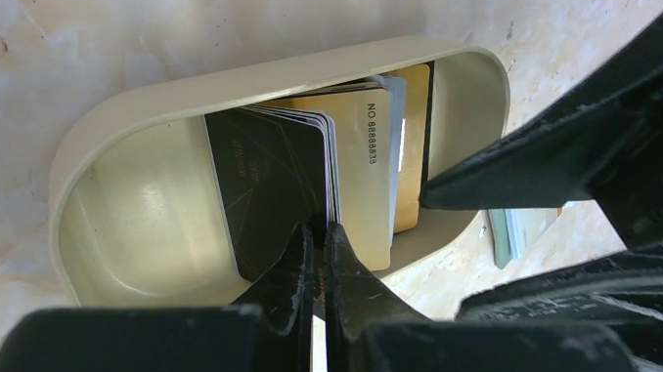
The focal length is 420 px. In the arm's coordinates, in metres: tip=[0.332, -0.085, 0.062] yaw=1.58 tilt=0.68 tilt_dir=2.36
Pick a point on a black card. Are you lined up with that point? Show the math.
Black card: at (266, 146)
Spot straight below the gripper: (262, 182)
Offset right in the image ~ -0.013 m
Offset up in the image ~ 0.030 m
Image right, in the arm's axes = (cos(yaw), sin(yaw)) = (cos(1.58), sin(1.58)) = (-0.009, 1.000)
Image up, in the arm's axes = (-sin(yaw), cos(yaw)) = (-1.000, -0.009)
Move = offset right * image right + offset up * image up = -0.013 * (-0.009, 1.000) + 0.030 * (-1.000, -0.009) = (-0.030, -0.013) m
Goal = tip + move = (0.332, -0.085) + (-0.030, -0.013) = (0.302, -0.098) m
Length of the move = sqrt((-0.030)**2 + (-0.013)**2) = 0.033 m
Lined up (within 0.02 m)? 0.033 >= 0.02, so no
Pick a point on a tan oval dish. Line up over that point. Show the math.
Tan oval dish: at (139, 244)
Spot straight below the gripper: (262, 182)
Offset right in the image ~ -0.056 m
Offset up in the image ~ -0.012 m
Image right, in the arm's axes = (cos(yaw), sin(yaw)) = (cos(1.58), sin(1.58)) = (-0.009, 1.000)
Image up, in the arm's axes = (-sin(yaw), cos(yaw)) = (-1.000, -0.009)
Move = offset right * image right + offset up * image up = -0.056 * (-0.009, 1.000) + (-0.012) * (-1.000, -0.009) = (0.013, -0.056) m
Goal = tip + move = (0.332, -0.085) + (0.013, -0.056) = (0.345, -0.141) m
Length of the move = sqrt(0.013**2 + (-0.056)**2) = 0.057 m
Lined up to begin with (within 0.02 m)? 0.057 >= 0.02, so no
